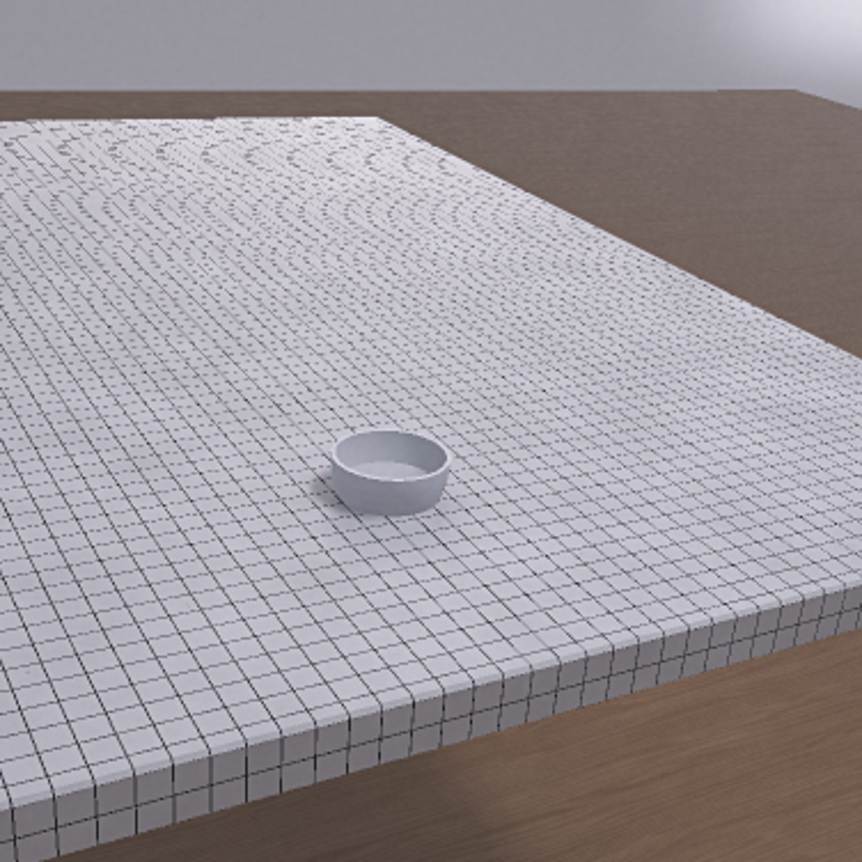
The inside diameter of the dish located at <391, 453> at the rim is 56 mm.
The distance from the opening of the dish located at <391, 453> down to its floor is 17 mm.
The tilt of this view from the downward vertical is 66 deg.
